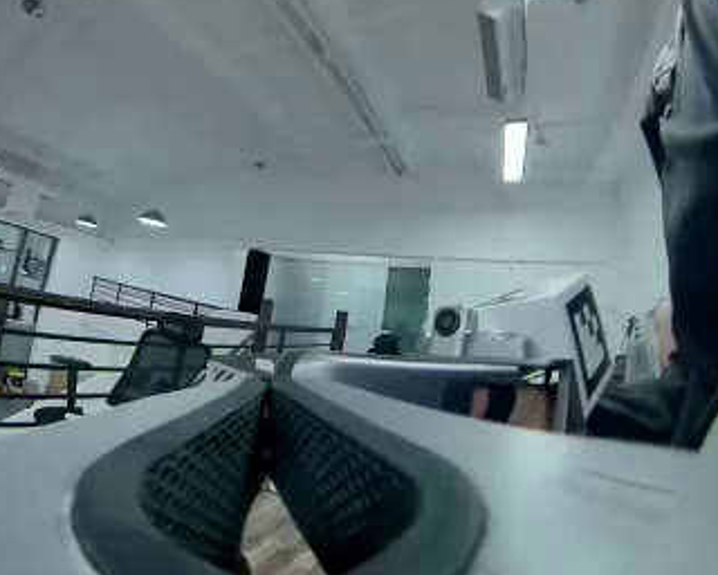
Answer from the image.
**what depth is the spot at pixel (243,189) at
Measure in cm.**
581.8 cm

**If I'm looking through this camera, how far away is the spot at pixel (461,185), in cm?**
496.0 cm

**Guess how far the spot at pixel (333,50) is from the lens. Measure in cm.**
244.6 cm

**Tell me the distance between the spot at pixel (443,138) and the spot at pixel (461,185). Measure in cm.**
106.2 cm

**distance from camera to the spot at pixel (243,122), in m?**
4.006 m

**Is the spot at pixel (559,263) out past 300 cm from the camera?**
Yes

